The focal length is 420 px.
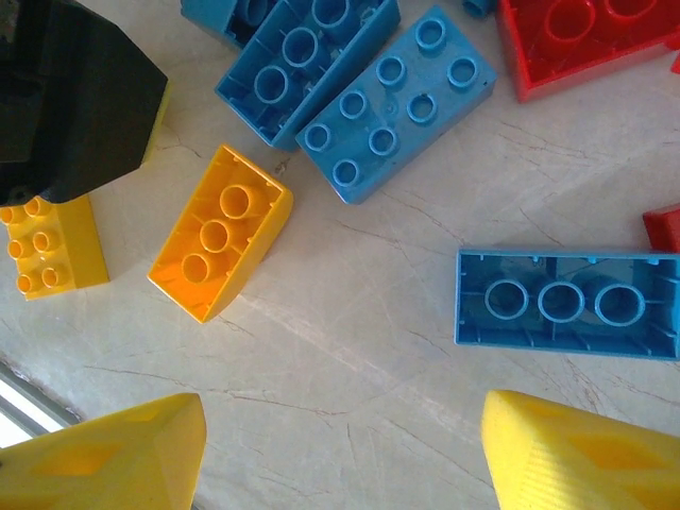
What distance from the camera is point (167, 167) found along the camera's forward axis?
0.615ft

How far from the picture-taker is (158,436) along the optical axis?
72mm

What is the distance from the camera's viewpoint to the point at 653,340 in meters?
0.125

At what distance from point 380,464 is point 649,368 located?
0.350 feet

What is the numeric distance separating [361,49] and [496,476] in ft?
0.431

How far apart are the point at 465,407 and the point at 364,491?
59 mm

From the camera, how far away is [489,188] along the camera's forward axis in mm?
152

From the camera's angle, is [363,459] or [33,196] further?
[363,459]

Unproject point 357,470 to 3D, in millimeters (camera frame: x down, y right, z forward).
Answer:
(91, 10, 177)

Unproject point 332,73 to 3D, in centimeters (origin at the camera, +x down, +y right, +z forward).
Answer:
(-6.1, -0.1, 14.0)

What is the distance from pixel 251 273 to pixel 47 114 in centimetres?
8.7

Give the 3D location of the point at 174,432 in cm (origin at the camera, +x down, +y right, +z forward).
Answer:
(3.3, -3.0, 7.8)

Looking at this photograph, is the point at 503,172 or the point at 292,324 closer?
the point at 503,172

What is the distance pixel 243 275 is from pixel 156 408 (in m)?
0.090

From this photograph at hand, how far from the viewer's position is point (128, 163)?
155mm

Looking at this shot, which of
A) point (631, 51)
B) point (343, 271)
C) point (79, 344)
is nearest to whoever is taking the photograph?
point (631, 51)

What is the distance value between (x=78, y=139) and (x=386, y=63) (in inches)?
3.89

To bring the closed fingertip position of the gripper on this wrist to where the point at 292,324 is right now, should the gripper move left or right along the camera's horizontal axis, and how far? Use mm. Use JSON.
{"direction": "left", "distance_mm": 20}

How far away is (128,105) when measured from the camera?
137 millimetres

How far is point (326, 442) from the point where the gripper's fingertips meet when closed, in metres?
0.099

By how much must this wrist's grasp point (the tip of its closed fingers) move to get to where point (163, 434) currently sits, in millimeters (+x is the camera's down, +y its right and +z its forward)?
(-4, -32, -19)

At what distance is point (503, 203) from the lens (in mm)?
151

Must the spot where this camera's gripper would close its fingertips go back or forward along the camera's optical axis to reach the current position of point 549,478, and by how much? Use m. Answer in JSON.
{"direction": "back", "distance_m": 0.028}

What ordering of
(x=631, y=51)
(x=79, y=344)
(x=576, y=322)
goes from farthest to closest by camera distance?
1. (x=79, y=344)
2. (x=576, y=322)
3. (x=631, y=51)

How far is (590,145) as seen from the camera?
0.464 feet

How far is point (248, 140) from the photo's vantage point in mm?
176

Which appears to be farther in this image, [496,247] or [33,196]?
[496,247]
